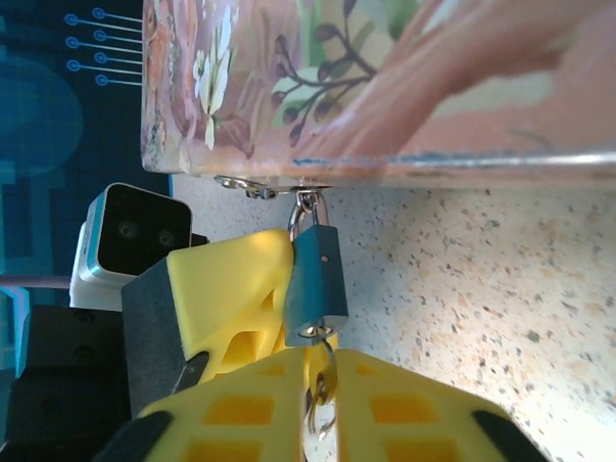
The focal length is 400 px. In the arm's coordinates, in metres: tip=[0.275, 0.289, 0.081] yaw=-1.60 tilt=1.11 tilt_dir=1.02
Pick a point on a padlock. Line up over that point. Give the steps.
Padlock: pixel (317, 304)
Going straight down, the gripper lands at: (511, 327)
Offset right in the picture ≈ 0.001 m
Offset up in the picture ≈ 0.015 m
Picture right, in the arm's axes = (cos(yaw), sin(yaw)) = (cos(-1.60), sin(-1.60)) = (-0.029, -1.000)
Picture up, in the arm's axes = (-sin(yaw), cos(yaw)) = (1.000, -0.029)
Move = offset right × picture right + offset up × picture up = 0.001 × (-0.029, -1.000) + 0.015 × (1.000, -0.029) = (0.015, -0.001) m
New position = tip + move = (0.275, 0.289) + (0.015, -0.001) = (0.290, 0.288) m
Distance to move = √(0.015² + (-0.001)²) = 0.015 m
Lined up already (within 0.02 m)? 0.015 < 0.02, so yes
